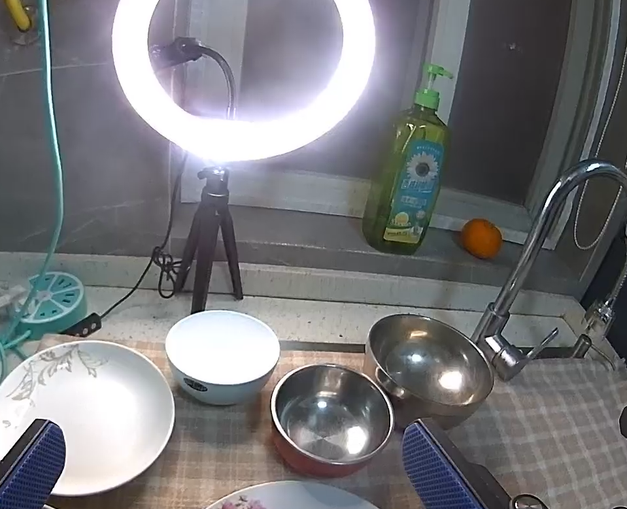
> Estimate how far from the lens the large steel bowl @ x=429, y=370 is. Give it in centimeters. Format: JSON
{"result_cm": 43.0}
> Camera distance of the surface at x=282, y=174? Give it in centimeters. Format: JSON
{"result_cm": 65.8}
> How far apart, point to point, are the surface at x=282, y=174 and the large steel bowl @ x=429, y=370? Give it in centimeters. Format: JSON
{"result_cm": 39.2}
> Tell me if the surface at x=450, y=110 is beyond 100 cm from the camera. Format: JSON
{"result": false}
